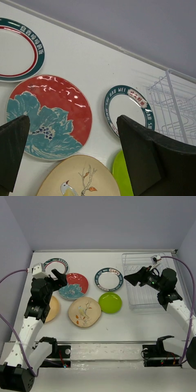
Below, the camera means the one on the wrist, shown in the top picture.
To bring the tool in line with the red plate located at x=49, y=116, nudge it left.
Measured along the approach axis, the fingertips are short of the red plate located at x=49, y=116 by 0.14 meters.
